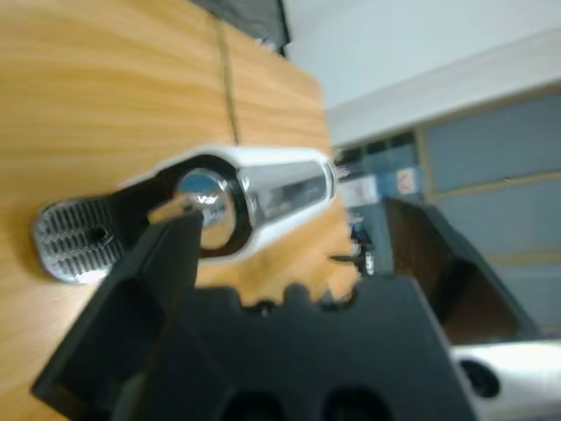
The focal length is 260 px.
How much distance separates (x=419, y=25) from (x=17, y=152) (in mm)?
2416

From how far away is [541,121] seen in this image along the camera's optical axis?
5.991 ft

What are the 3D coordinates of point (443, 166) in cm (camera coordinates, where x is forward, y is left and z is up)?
(215.8, -130.8, 50.8)

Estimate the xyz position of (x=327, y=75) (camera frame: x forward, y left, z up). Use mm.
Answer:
(2195, -346, 1279)

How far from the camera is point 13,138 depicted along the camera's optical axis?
0.238m

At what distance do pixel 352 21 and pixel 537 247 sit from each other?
7.504ft

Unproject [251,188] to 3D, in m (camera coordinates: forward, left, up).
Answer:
(0.205, 0.028, 0.031)

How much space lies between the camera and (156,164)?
367 mm

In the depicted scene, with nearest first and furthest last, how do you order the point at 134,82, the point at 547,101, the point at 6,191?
the point at 6,191 → the point at 134,82 → the point at 547,101

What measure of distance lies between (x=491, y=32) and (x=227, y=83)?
2.106 m

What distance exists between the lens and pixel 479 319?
7.1cm

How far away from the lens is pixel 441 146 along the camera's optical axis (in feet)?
7.005

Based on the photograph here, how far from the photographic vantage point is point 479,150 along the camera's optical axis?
2.030 meters

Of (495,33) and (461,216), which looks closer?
(495,33)

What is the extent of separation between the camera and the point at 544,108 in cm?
179.8

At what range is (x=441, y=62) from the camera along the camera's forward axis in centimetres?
182.9

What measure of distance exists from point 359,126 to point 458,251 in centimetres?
235.2

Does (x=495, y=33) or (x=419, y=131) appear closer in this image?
(x=495, y=33)

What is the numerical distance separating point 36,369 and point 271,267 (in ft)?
1.313

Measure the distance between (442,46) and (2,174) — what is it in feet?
7.891

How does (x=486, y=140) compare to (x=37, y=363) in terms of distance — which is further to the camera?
(x=486, y=140)

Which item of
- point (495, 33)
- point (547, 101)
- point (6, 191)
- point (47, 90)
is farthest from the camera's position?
point (547, 101)

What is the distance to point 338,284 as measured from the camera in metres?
0.915
